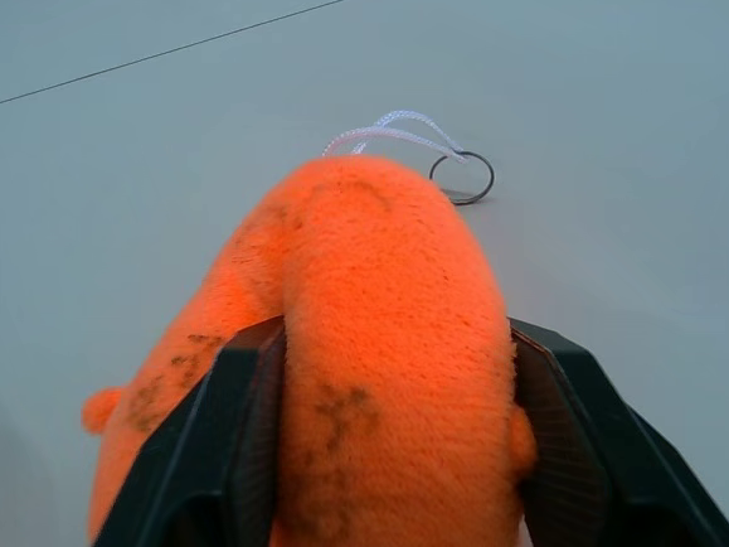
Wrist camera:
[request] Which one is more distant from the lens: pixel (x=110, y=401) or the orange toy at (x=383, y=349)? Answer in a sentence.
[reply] Of pixel (x=110, y=401) and the orange toy at (x=383, y=349), the more remote from the camera is pixel (x=110, y=401).
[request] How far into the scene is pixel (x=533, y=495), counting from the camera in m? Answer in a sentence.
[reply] The image puts pixel (x=533, y=495) at a depth of 0.073 metres.
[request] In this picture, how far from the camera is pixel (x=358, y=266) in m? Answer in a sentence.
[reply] The distance between the lens and pixel (x=358, y=266) is 0.082 metres.
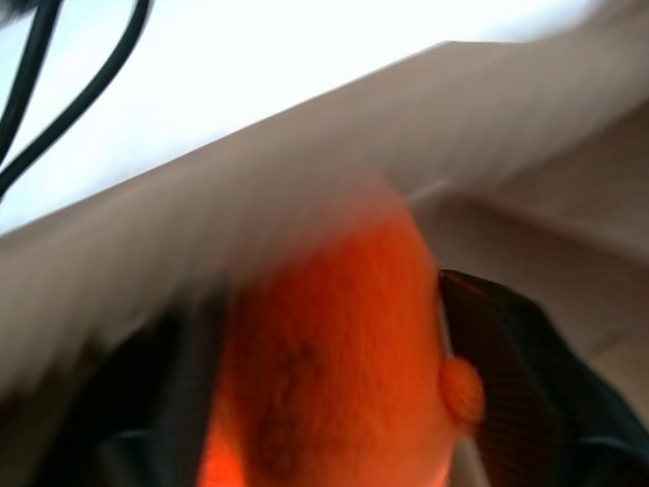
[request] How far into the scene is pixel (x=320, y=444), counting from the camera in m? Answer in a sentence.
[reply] The image puts pixel (x=320, y=444) at a depth of 0.072 metres.
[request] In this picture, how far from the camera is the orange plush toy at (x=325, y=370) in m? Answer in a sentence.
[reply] The distance between the lens and the orange plush toy at (x=325, y=370) is 0.076 metres.
